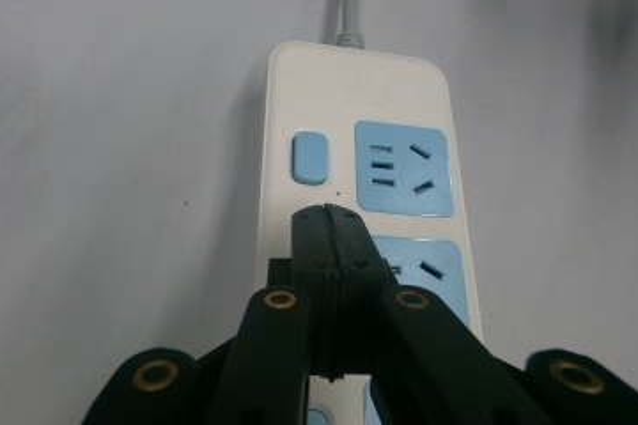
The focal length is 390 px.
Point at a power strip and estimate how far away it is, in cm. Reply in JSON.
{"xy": [360, 154], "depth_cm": 13.2}
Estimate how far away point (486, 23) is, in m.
0.203
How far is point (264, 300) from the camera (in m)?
0.070
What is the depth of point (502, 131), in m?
0.181
